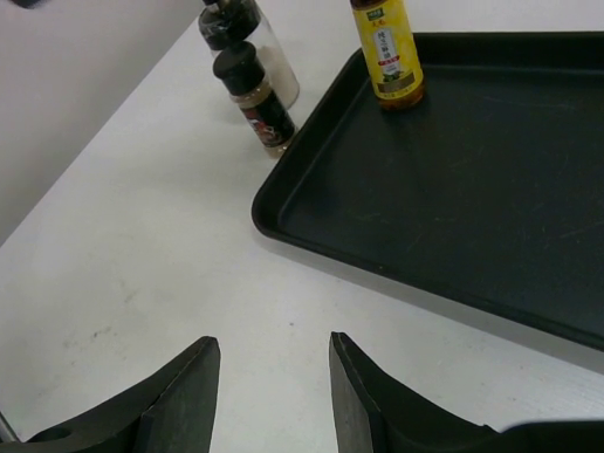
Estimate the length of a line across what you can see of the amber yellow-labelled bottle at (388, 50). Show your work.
Real size ≈ 4.0 cm
Edges: (366, 57), (414, 44)
Size in the image = √((414 - 366)² + (57 - 44)²) = 50 px
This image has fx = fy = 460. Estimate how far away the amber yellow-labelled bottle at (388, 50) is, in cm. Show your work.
Distance from the camera = focal length · real size / size in the image = 460 · 4.0 / 50 = 36.8 cm
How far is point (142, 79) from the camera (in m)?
0.739
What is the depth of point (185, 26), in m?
0.762
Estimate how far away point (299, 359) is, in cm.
34.0
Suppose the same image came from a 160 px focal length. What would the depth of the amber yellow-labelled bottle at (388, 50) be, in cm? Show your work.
Distance from the camera = focal length · real size / size in the image = 160 · 4.0 / 50 = 12.8 cm
